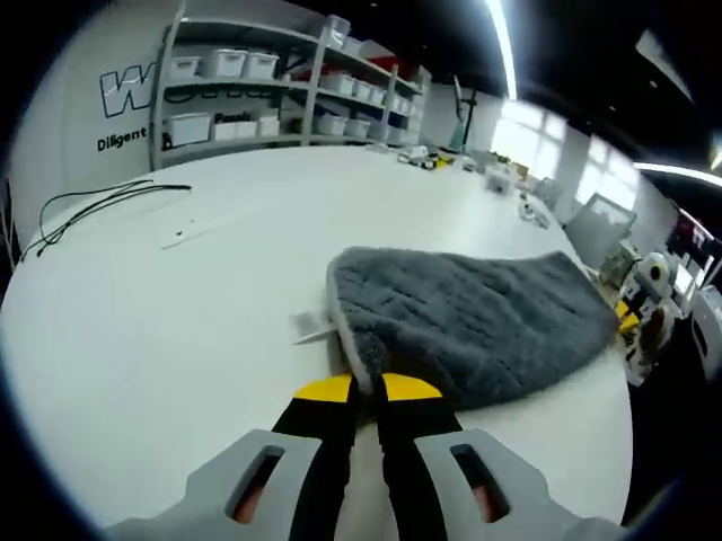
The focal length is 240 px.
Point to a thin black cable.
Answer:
(99, 205)

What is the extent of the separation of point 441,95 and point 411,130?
5.844 ft

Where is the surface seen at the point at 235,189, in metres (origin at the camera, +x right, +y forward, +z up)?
(-0.253, 0.398, 0.155)

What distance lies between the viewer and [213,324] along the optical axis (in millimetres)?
153

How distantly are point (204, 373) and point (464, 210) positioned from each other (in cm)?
56.8

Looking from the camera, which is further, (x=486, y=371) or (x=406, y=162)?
(x=406, y=162)

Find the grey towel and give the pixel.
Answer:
(474, 321)

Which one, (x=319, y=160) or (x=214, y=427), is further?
(x=319, y=160)

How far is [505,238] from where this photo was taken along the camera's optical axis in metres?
0.427

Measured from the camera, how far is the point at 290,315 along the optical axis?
0.179 meters

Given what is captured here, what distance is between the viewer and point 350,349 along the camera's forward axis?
12.0cm

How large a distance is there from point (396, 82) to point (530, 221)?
3.819 meters

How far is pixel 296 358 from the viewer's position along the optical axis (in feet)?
0.485

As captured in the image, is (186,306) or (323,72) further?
(323,72)

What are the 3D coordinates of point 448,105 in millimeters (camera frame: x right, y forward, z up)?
(2054, 4627, 4059)

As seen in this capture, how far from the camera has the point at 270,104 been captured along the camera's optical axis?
2.168m

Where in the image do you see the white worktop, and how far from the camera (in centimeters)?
(170, 327), 13.7 centimeters

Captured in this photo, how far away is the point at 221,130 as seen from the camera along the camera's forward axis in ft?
5.334

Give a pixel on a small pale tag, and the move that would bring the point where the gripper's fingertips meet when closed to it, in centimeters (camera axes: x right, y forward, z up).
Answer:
(310, 328), offset (-3.8, 4.8, 0.6)

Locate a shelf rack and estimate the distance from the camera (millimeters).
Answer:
(293,96), 2321 millimeters

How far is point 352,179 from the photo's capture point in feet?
1.830

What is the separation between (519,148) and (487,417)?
243.59 inches
